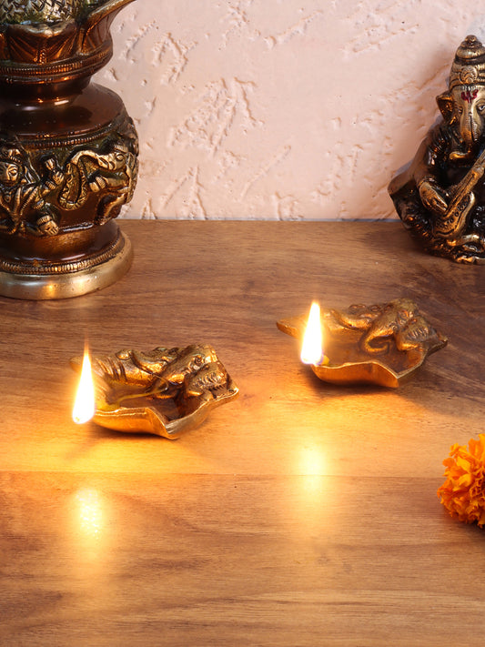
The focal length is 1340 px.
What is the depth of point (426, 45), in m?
0.738
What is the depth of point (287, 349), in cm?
66.5
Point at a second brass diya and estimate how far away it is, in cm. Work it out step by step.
Pixel: (371, 342)
Edge pixels: (280, 329), (446, 340)
Size in pixels = √((446 - 280)² + (340 - 329)²) = 166 px
Actual size ≈ 8.0 cm
Depth = focal length × actual size / size in pixels = 1340 × 8.0 / 166 = 64.6 cm
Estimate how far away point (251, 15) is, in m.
0.730
